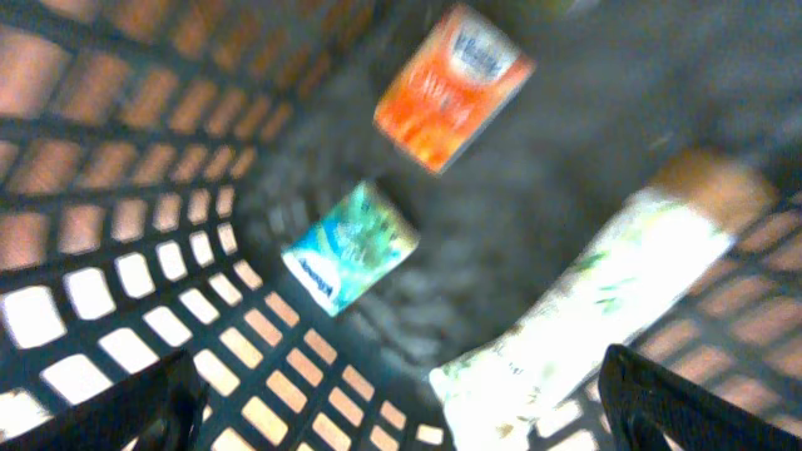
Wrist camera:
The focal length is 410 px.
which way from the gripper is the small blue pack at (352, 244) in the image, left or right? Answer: Left.
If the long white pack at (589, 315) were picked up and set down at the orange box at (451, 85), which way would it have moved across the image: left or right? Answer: Left.
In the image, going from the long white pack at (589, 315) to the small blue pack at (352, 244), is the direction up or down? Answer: Up.
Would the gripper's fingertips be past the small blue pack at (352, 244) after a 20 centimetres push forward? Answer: Yes.
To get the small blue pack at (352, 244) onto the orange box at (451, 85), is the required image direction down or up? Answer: Up.
